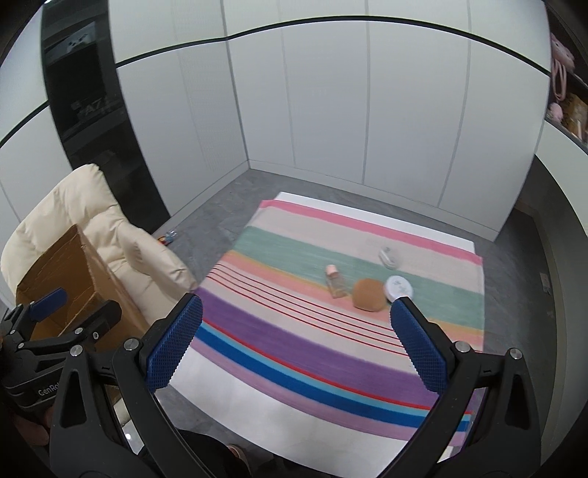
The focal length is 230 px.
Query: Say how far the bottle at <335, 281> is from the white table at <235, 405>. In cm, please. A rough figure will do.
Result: ~28 cm.
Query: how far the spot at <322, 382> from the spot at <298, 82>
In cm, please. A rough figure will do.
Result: ~131 cm.
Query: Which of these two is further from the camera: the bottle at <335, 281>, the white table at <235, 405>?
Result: The bottle.
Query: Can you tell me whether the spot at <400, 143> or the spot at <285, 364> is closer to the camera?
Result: The spot at <285, 364>.
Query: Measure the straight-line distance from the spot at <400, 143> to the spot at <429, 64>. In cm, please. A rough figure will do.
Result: ~45 cm.
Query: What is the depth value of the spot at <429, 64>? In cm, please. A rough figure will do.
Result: ~65 cm.
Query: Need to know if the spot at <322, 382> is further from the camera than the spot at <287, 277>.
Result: No.
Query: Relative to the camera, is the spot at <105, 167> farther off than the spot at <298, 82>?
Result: No.
